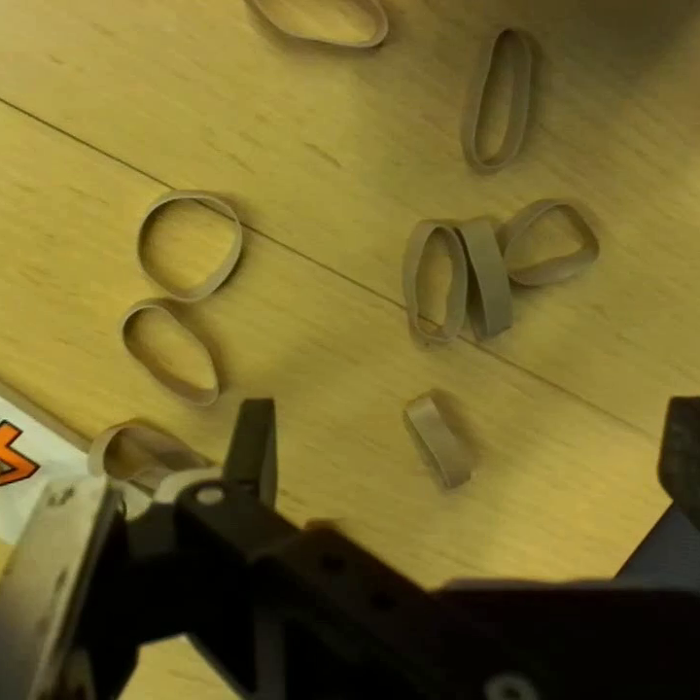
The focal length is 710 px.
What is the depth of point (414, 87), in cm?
27.7
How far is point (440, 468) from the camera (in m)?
0.338
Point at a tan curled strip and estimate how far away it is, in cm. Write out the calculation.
Position in the image: (193, 293)
Endpoints: (153, 282), (224, 200)
Size in pixels = sqrt((224 - 153)^2 + (282 - 200)^2) = 108 px
Physical size: about 4.3 cm
Distance = focal length * physical size / size in pixels = 710 * 4.3 / 108 = 28.3 cm
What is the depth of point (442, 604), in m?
0.082
